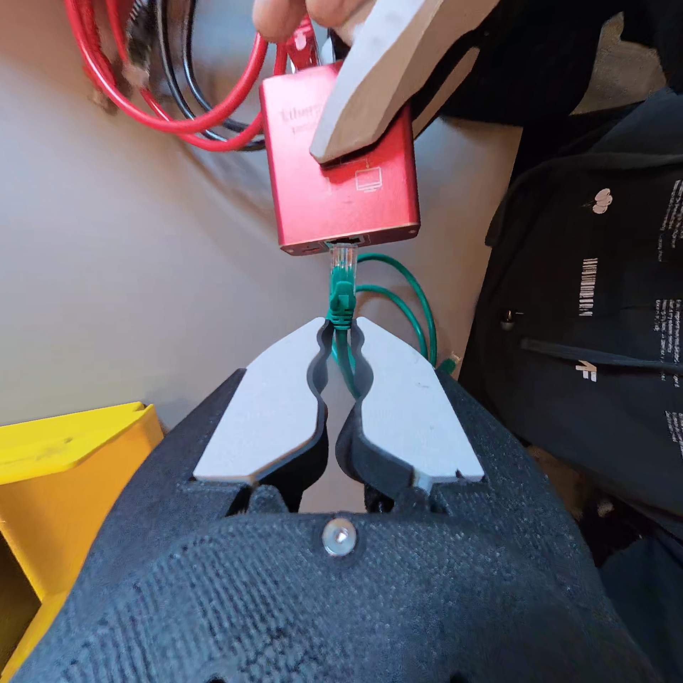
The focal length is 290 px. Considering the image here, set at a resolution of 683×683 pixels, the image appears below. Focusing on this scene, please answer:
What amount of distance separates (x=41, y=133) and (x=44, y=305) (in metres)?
0.117

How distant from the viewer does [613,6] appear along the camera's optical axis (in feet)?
0.794

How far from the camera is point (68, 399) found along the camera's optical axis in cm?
23.9

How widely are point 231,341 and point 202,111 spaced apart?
0.578 feet

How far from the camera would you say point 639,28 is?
23.5 cm

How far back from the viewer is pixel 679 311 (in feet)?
0.675

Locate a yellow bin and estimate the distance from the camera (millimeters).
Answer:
[66, 480], 255 millimeters

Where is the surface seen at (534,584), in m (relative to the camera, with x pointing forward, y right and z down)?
(0.045, 0.030, 0.038)

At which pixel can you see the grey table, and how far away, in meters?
(129, 258), 0.223 meters

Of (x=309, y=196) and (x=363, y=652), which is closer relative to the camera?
(x=363, y=652)

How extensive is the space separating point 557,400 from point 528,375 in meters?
0.033

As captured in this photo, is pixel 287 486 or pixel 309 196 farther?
pixel 309 196

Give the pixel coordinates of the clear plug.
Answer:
(343, 258)

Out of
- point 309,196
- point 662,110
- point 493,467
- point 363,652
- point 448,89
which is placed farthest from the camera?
point 662,110

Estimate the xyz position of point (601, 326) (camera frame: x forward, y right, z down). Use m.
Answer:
(0.242, 0.220, -0.013)

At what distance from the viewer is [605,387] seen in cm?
24.0

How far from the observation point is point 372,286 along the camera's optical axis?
0.275 m

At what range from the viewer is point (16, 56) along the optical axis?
0.179m

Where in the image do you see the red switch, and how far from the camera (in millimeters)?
(340, 185), 110 millimeters

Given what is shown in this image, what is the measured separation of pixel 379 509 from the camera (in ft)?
1.164

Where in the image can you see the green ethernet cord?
(414, 295)

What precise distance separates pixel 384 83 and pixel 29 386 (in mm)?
319
